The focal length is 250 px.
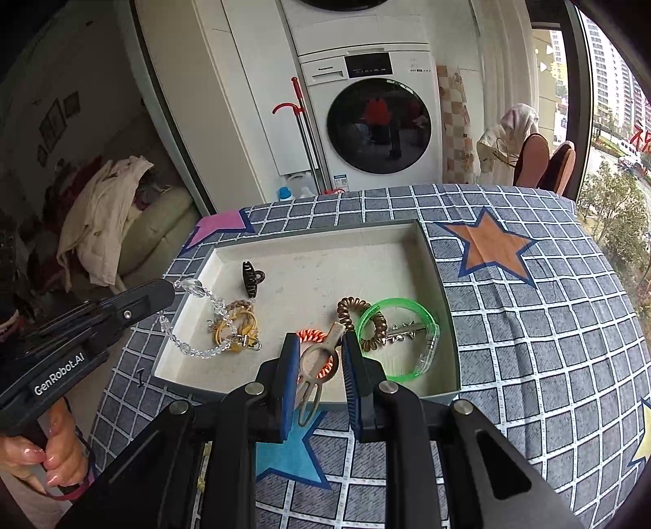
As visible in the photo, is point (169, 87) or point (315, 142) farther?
point (315, 142)

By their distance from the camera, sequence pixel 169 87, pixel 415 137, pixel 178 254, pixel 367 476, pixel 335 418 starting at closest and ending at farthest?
pixel 367 476 → pixel 335 418 → pixel 178 254 → pixel 169 87 → pixel 415 137

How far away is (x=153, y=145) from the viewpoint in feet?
3.005

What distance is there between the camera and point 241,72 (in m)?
0.833

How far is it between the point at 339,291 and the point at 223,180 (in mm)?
931

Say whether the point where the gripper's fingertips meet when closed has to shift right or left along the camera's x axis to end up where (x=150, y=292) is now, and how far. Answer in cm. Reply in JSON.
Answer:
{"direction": "left", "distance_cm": 10.7}

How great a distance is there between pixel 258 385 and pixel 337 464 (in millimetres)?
136

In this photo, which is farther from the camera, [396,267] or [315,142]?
[315,142]

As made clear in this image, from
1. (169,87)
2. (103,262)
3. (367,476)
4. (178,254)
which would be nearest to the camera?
(367,476)

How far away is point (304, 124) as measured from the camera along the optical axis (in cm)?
85.1

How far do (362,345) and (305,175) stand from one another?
1211 mm

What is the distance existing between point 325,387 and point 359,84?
45.12 inches

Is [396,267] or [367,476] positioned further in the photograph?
[396,267]

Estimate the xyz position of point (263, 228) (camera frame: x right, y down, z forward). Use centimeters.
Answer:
(-9.5, -8.5, 41.4)

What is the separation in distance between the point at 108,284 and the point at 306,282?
1.040m

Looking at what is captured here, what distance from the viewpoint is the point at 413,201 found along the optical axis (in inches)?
14.54

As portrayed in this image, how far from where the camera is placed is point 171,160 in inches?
37.95

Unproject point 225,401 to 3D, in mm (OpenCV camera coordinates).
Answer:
(-30, 40, 70)

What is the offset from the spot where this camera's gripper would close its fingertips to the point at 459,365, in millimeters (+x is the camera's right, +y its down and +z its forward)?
(102, 28, 26)

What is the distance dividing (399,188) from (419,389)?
33.8 centimetres

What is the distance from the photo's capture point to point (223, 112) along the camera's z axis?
74.5 cm

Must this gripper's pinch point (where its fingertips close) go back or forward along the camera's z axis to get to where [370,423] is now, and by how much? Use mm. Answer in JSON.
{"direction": "back", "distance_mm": 62}

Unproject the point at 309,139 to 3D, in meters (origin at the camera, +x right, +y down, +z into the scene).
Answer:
(-0.040, -0.561, 0.909)

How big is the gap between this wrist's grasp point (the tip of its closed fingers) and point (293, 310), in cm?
14.4

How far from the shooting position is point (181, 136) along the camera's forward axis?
0.810 metres

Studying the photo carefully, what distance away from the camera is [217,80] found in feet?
2.114

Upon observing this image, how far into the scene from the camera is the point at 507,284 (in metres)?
0.225
